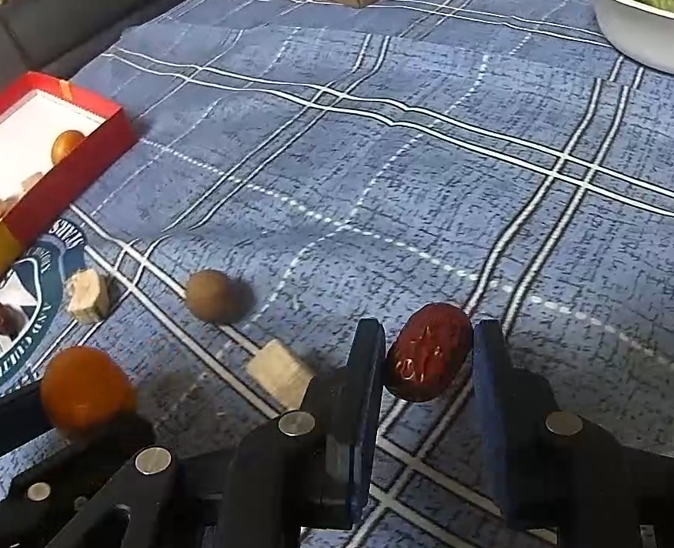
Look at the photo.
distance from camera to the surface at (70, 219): 27.5 centimeters
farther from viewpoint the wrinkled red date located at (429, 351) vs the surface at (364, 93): the surface at (364, 93)
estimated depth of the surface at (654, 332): 13.7 centimeters
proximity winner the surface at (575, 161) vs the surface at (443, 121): the surface at (575, 161)
